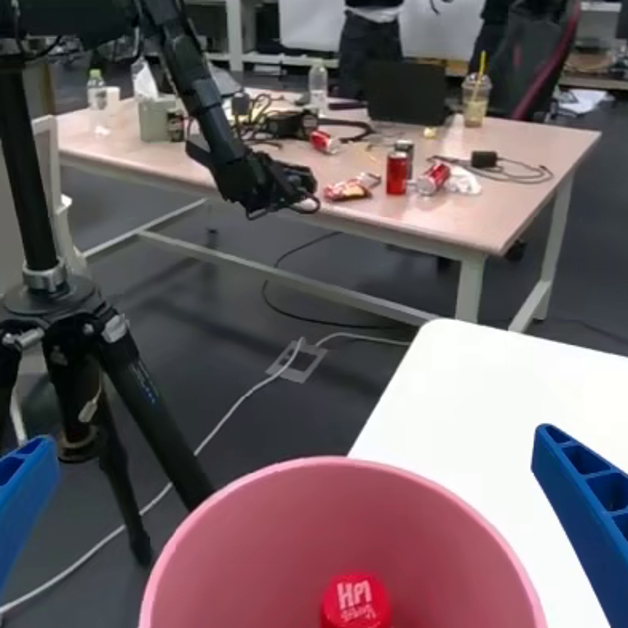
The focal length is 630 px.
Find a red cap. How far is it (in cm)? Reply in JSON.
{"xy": [355, 622], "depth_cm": 26.0}
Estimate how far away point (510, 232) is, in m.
1.37
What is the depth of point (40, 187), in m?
0.63
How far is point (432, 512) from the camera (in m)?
0.31
